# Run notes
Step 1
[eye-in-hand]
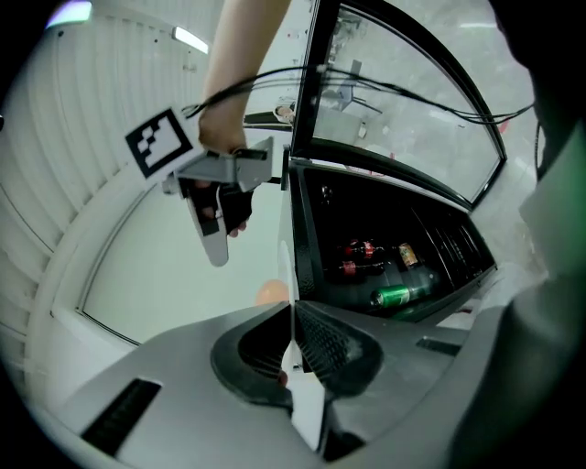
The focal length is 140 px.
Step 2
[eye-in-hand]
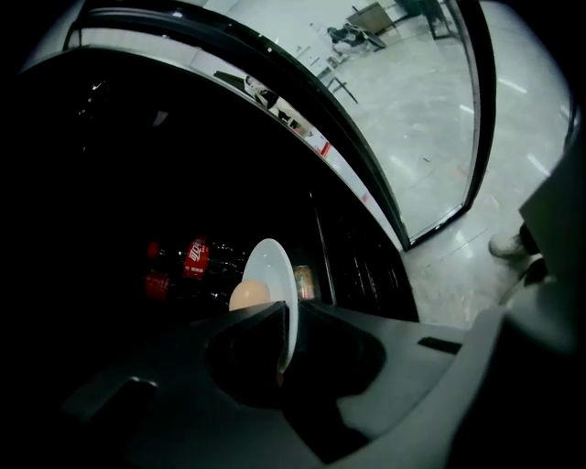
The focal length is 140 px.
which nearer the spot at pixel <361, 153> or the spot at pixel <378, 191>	The spot at pixel <361, 153>.
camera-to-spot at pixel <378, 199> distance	22 cm.
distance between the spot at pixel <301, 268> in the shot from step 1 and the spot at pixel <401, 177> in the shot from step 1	39 cm.
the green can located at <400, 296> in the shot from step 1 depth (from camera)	39 cm.
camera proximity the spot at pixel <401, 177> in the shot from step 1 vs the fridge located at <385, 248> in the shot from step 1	The spot at pixel <401, 177> in the shot from step 1.
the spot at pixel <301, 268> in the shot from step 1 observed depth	17 cm.
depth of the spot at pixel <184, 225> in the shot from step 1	104 cm.
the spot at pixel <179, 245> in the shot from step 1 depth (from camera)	89 cm.
